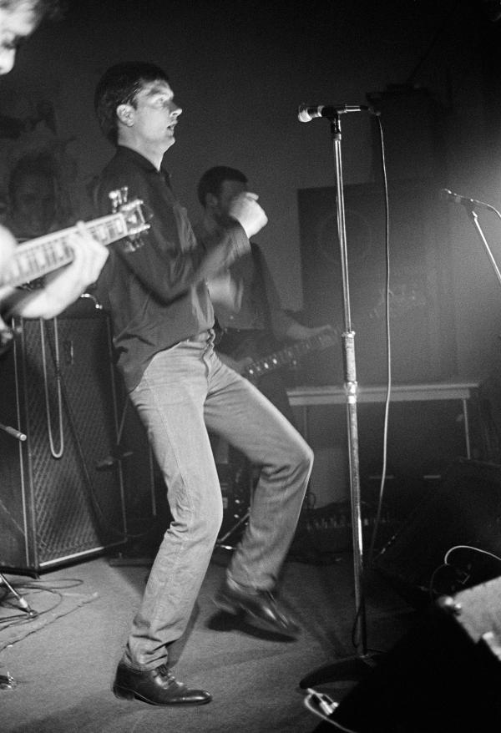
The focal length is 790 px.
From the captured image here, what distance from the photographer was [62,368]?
13.2 ft

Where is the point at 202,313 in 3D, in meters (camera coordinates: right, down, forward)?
(-0.14, -0.16, 2.37)

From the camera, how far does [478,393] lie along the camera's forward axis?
398cm

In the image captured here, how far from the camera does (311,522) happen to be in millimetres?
3928

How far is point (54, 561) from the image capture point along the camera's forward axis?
3.87 meters

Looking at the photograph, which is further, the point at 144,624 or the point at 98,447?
the point at 98,447

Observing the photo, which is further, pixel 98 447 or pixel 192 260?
pixel 98 447

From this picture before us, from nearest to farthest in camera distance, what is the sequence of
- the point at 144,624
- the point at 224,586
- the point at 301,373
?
the point at 144,624 → the point at 224,586 → the point at 301,373

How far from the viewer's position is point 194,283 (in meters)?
2.27

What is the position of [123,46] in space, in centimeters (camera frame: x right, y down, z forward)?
(-86, -217, 534)

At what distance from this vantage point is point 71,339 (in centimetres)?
407

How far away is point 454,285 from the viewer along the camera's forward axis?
15.5ft

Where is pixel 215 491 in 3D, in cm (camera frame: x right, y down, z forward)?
(-10, 36, 224)

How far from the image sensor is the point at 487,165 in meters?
4.29

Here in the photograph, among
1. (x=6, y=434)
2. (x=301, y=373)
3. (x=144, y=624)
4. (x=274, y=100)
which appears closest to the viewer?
(x=144, y=624)

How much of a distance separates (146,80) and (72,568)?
98.1 inches

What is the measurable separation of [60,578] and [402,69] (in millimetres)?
3879

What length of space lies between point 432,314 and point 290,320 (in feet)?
2.51

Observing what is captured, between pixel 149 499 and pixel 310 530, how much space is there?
3.75 ft

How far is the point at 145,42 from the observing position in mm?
5363

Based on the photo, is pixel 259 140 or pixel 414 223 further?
pixel 259 140

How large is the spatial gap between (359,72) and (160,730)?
177 inches

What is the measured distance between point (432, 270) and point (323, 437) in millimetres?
1609
